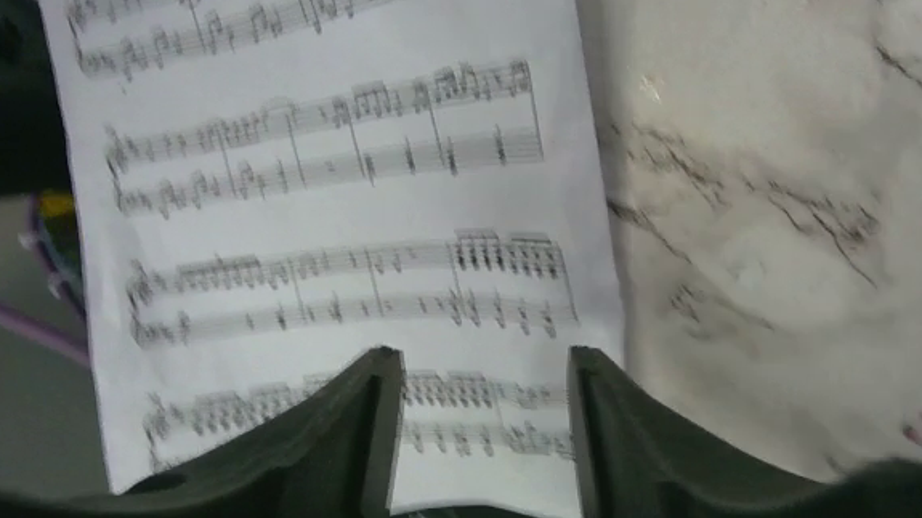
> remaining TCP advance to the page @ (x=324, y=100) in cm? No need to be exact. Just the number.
10
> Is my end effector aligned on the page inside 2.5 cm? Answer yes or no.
no
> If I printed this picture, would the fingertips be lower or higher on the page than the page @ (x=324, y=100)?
lower
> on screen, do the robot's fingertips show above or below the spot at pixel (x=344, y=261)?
below
